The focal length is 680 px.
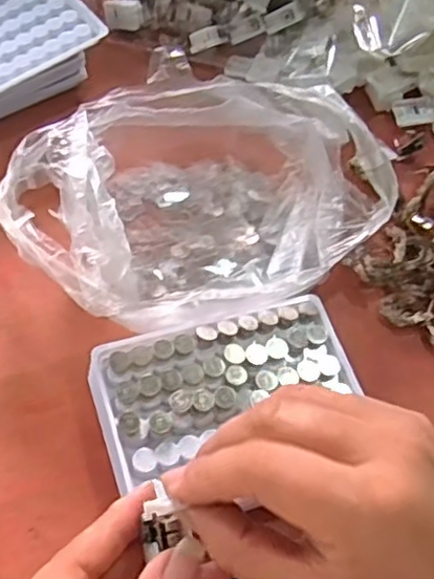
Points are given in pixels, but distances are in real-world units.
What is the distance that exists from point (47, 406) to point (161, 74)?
0.204 m

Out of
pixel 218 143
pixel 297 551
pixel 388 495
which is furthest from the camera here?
pixel 218 143

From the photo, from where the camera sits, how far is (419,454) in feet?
0.766

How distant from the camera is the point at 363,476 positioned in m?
0.221

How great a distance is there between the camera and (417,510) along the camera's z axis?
220mm

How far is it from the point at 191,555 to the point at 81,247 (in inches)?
6.71

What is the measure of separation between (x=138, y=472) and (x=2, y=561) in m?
0.079

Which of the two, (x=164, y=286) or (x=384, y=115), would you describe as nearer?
(x=164, y=286)

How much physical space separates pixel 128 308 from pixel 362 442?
15.4 cm

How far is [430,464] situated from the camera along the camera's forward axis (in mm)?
234

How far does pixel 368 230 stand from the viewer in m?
0.390

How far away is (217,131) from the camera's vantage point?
45.1cm

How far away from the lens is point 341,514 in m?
0.215

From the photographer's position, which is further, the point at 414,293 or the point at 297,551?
the point at 414,293

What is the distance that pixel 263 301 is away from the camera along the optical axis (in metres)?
0.381

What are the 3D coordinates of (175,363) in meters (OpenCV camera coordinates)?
(-0.022, 0.039, 0.355)

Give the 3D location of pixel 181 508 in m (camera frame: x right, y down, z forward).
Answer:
(-0.013, 0.080, 0.250)

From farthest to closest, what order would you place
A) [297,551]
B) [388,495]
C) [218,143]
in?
[218,143] > [297,551] > [388,495]

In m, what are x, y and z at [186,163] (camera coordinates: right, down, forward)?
(-0.021, -0.085, 0.457)

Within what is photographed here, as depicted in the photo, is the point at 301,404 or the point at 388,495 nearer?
the point at 388,495

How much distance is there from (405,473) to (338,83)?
331mm

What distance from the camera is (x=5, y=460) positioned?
1.132ft

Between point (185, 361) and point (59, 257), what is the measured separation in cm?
8.6
